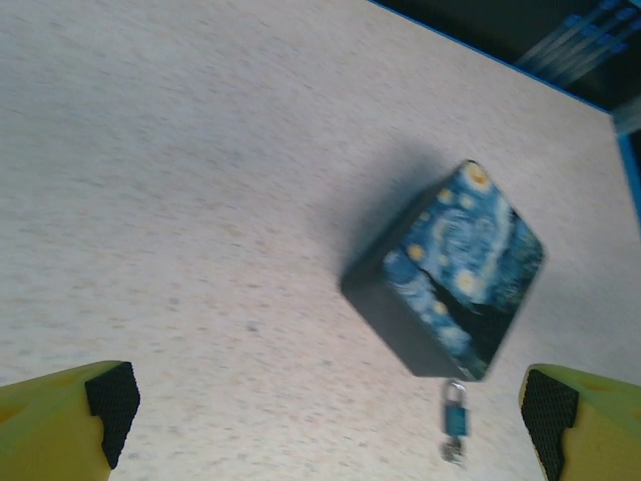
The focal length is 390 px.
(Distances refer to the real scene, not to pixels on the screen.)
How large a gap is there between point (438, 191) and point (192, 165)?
0.218 meters

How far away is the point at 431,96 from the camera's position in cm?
50.0

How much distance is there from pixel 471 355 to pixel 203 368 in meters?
0.208

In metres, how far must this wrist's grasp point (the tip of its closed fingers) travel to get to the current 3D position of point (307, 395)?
0.245

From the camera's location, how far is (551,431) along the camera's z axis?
0.267 ft

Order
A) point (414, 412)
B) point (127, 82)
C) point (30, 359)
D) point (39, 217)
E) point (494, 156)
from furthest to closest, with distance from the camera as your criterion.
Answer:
point (494, 156)
point (414, 412)
point (127, 82)
point (39, 217)
point (30, 359)

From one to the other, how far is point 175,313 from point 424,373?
0.218 meters

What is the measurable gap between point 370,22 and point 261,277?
14.31 inches

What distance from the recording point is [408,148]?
0.453 metres

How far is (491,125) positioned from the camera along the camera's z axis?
0.539 meters

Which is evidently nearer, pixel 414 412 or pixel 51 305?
pixel 51 305

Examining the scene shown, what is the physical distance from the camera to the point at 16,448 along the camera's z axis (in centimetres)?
6.0

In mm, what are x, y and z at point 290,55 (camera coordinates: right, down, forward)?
(-32, -198, 417)

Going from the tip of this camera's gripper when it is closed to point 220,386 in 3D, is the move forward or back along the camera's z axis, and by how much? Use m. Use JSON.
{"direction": "forward", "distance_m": 0.199}

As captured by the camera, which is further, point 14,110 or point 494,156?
point 494,156

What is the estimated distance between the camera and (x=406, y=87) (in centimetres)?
48.4

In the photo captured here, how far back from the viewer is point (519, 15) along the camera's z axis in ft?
1.796

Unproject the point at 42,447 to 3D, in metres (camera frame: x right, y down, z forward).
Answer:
(-0.047, 0.035, 0.066)

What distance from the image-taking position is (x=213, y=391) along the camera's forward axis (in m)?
0.289

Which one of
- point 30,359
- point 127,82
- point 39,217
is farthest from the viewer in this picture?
point 127,82

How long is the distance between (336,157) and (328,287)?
13.6 cm

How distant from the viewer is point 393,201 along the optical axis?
41.9cm

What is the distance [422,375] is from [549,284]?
0.254 m

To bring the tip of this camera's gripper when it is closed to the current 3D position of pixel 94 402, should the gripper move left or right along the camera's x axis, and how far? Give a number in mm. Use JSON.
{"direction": "left", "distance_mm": 47}

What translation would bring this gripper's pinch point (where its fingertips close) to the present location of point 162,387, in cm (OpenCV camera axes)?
(-11.3, 7.0, 18.2)

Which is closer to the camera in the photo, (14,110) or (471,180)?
(14,110)

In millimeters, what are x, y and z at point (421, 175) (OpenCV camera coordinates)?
(116, -74, 450)
